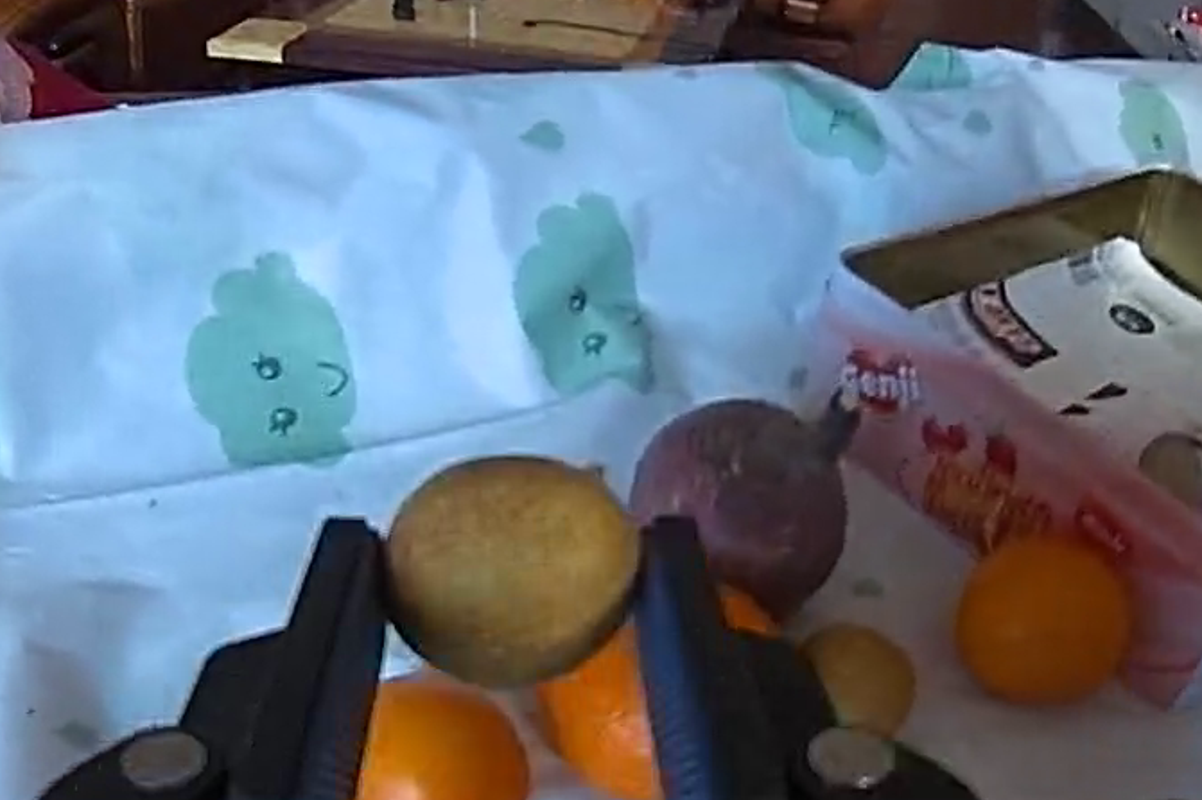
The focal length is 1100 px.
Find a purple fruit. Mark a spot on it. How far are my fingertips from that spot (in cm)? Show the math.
Where the fingertips would meet: at (502, 560), depth ≈ 13.1 cm
Purple fruit: at (745, 506), depth ≈ 21.6 cm
Forward = object depth − fingertip depth = 21.6 − 13.1 = 8.5 cm
Right of the fingertips ≈ 4.9 cm
Down from the fingertips ≈ 1.2 cm
Distance = √(forward² + right² + down²) = √(8.5² + 4.9² + 1.2²) = 9.9 cm
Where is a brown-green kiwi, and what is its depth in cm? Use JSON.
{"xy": [512, 571], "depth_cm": 10.7}
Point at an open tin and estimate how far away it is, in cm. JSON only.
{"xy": [1001, 483], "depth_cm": 24.3}
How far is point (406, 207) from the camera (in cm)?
31.4
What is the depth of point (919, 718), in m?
0.208
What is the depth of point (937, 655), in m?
0.224
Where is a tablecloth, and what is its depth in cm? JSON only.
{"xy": [176, 341], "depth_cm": 28.6}
